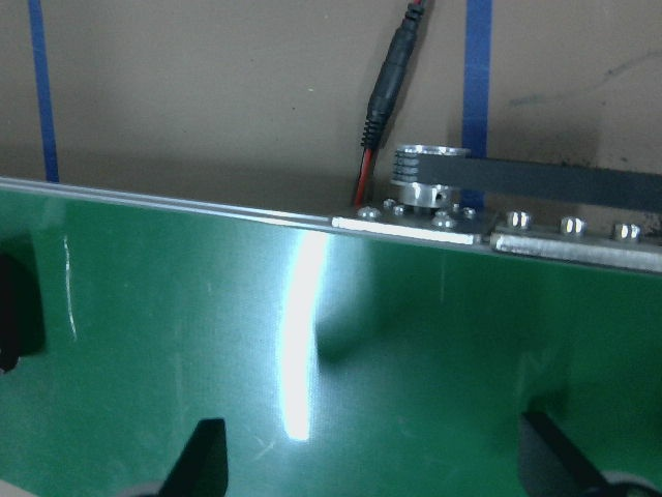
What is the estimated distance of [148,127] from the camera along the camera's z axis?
256mm

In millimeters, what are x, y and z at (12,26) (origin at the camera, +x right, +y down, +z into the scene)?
(-191, -129, 278)

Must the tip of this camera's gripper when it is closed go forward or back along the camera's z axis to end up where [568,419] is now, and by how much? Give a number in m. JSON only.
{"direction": "back", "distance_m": 0.021}

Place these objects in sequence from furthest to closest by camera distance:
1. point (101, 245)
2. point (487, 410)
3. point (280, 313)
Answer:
point (101, 245) → point (280, 313) → point (487, 410)

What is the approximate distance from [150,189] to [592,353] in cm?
22.5

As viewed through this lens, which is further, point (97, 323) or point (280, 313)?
point (97, 323)

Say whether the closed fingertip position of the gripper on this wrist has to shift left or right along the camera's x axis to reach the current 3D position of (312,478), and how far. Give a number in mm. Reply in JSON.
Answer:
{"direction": "left", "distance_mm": 20}

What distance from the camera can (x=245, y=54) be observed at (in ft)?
0.752

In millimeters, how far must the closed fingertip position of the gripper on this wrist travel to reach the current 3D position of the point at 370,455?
13

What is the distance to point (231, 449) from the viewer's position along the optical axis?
185mm

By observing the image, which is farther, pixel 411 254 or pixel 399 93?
pixel 399 93

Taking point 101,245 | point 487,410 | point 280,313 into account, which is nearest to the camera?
point 487,410

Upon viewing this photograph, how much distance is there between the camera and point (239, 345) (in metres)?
0.176

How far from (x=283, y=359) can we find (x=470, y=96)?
0.423 feet

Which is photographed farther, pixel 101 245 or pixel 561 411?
pixel 101 245

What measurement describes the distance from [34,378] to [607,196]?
24.4cm

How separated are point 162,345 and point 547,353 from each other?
140 millimetres

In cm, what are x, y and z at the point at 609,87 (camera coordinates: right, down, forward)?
(10.3, -6.0, 18.0)

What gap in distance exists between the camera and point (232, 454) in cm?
18.5

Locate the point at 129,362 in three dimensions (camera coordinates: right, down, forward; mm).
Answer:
(-86, 48, 197)

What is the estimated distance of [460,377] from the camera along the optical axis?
0.148 m

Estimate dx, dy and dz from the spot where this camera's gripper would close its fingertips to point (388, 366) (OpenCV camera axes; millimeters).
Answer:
(6, -21, -4)

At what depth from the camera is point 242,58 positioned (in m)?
0.230

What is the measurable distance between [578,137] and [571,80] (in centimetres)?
2.2

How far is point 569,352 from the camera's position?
135 mm

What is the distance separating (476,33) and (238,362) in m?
0.159

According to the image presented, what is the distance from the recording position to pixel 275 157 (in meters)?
0.232
